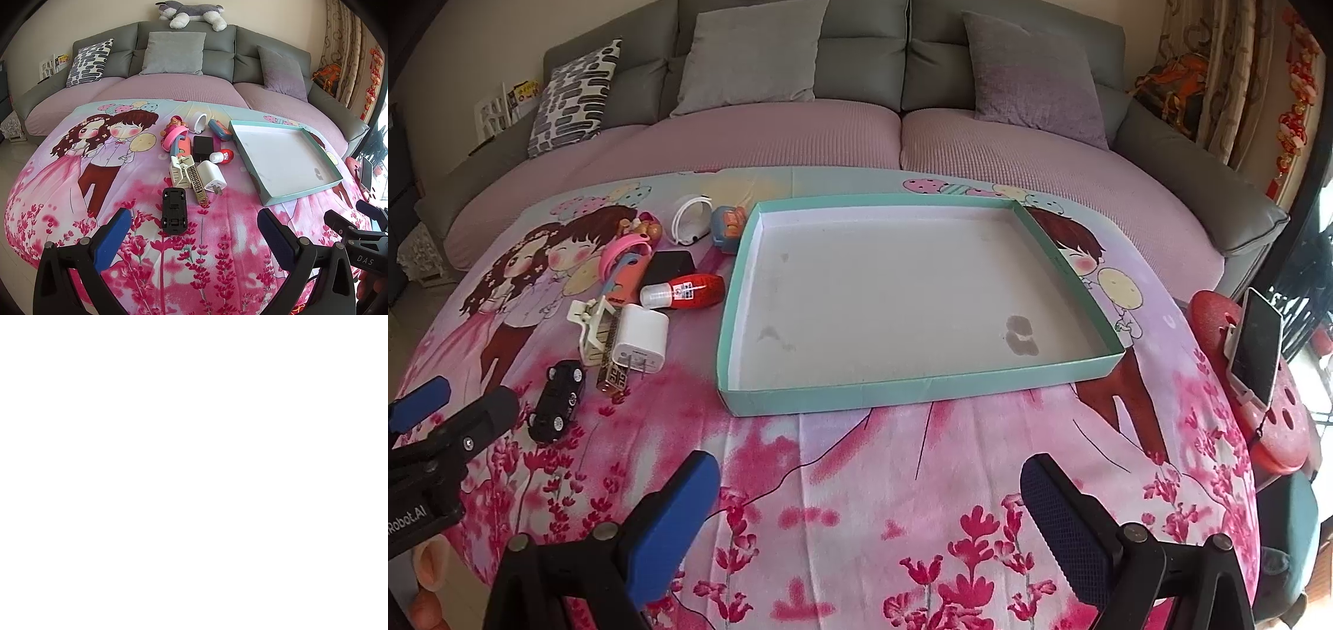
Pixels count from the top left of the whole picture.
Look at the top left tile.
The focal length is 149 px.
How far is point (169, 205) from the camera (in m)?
0.20
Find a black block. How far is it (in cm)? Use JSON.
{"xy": [203, 146], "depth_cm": 29.3}
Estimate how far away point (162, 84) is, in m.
0.64
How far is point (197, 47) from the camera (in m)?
0.76
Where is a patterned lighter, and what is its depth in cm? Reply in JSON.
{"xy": [197, 185], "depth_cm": 23.4}
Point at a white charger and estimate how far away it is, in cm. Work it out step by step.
Position in the image: (214, 179)
Endpoints: (203, 161), (219, 194)
Size in pixels = √((219 − 203)² + (194 − 161)²) = 37 px
Actual size ≈ 6.0 cm
Depth = focal length × actual size ÷ size in pixels = 149 × 6.0 ÷ 37 = 24.2 cm
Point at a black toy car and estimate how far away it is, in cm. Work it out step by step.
Position in the image: (174, 211)
Endpoints: (161, 211), (186, 210)
Size in pixels = √((186 − 161)² + (211 − 210)²) = 25 px
Actual size ≈ 3.5 cm
Depth = focal length × actual size ÷ size in pixels = 149 × 3.5 ÷ 25 = 20.9 cm
